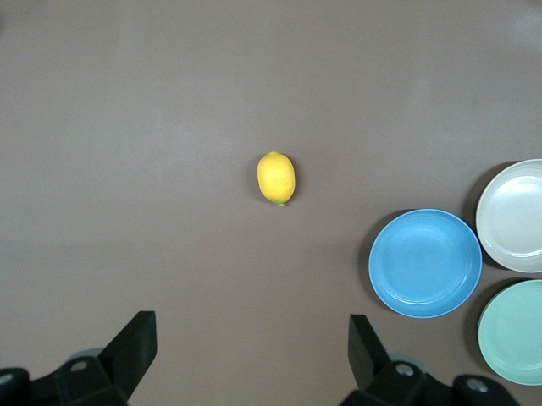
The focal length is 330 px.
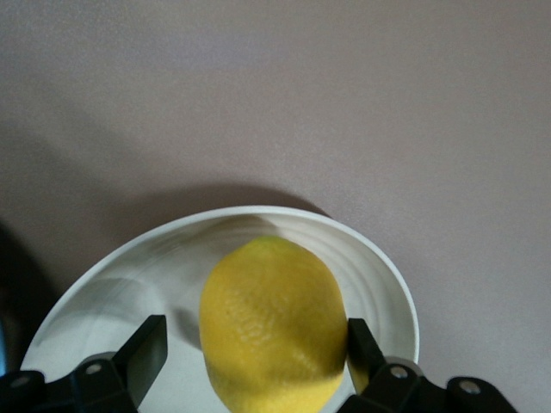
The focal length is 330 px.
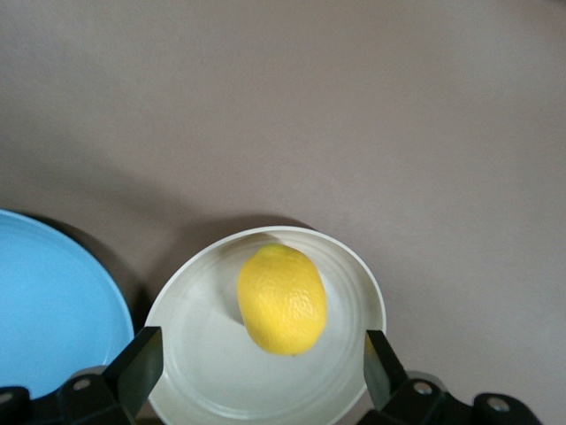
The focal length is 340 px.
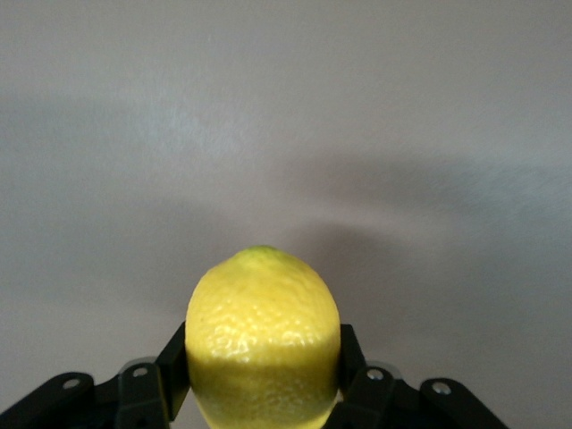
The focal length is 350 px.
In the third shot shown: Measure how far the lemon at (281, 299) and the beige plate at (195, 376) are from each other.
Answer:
11.0 cm
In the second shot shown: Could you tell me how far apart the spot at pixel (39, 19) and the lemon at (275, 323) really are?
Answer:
14.8 cm
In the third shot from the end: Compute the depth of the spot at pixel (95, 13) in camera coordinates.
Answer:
13.3 cm
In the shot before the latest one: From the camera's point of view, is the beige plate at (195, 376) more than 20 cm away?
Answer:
yep
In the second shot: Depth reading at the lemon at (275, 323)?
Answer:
12.2 cm
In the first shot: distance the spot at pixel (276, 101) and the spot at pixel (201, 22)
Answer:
19.2 cm
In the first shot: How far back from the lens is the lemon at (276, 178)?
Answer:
54.1 cm
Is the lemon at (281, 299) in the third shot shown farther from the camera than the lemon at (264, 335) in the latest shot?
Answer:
yep
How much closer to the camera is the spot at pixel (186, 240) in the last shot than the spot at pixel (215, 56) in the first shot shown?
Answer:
32.8 cm
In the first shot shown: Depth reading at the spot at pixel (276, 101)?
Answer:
58.5 cm
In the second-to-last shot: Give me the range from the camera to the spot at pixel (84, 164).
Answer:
24.3 cm
